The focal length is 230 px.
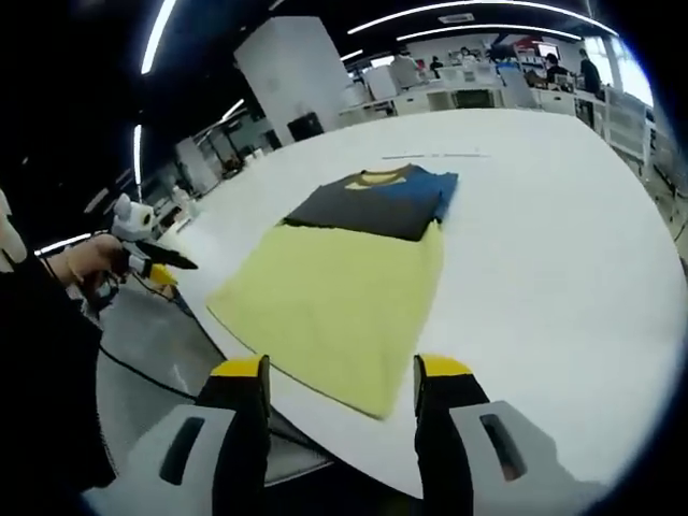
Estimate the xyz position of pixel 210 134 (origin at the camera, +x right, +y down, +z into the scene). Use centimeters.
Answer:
(-314.5, -297.5, 426.1)

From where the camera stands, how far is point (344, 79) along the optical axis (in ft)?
8.92

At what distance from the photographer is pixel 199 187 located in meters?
4.69

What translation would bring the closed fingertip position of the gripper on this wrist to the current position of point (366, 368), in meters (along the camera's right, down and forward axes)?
(0.012, 0.047, 0.065)

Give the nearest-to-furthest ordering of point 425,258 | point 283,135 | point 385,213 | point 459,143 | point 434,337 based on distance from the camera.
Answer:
point 434,337, point 425,258, point 385,213, point 459,143, point 283,135

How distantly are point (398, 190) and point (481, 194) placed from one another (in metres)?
0.15

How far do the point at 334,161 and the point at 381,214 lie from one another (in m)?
0.43

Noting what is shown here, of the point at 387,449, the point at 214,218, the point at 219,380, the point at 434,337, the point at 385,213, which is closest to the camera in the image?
the point at 219,380

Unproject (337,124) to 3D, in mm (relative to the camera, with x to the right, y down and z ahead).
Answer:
(-48, -1873, 2800)

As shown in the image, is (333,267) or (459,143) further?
(459,143)

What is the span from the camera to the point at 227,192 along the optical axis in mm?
1145

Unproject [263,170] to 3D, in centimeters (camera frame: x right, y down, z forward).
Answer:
(-42.2, -48.4, 114.4)

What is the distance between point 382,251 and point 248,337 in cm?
21.6

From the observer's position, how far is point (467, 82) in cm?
147.2

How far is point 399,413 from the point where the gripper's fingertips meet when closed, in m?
0.08

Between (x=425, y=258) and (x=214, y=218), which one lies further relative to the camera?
(x=214, y=218)

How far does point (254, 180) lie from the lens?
1.05 m

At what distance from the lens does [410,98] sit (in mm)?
1851

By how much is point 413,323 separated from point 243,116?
569.9 cm

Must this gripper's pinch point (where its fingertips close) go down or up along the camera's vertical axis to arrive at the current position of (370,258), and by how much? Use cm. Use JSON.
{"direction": "up", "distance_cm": 5.5}

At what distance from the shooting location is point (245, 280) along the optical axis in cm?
38.5

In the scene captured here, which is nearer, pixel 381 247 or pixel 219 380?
pixel 219 380

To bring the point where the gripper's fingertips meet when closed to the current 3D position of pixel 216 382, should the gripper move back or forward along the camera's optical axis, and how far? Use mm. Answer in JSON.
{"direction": "back", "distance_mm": 52}

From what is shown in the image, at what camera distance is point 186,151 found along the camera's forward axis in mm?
4195

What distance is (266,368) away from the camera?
9.7 centimetres

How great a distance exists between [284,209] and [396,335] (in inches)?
17.87

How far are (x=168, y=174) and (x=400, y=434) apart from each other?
6.11 metres
